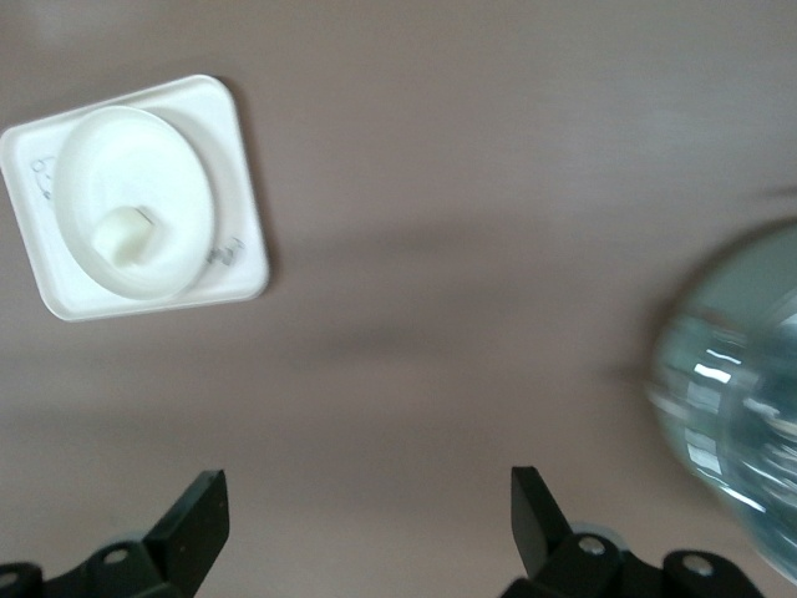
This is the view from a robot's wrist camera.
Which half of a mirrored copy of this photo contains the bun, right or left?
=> Right
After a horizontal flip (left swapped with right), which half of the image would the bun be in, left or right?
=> Right
